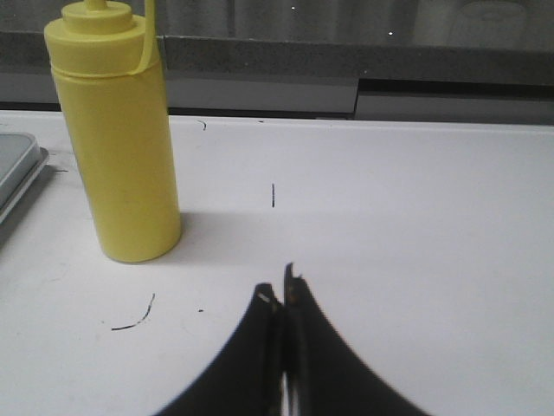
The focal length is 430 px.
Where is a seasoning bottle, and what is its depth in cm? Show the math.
Pixel: (117, 147)
Edge pixels: (69, 136), (168, 124)
Apparent size = sqrt((168 - 69)^2 + (136 - 124)^2) = 100 px
True size: about 6.0 cm
Distance = focal length * true size / apparent size = 430 * 6.0 / 100 = 25.8 cm
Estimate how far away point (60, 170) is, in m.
0.416
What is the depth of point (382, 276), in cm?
31.7
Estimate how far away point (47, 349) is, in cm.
25.7
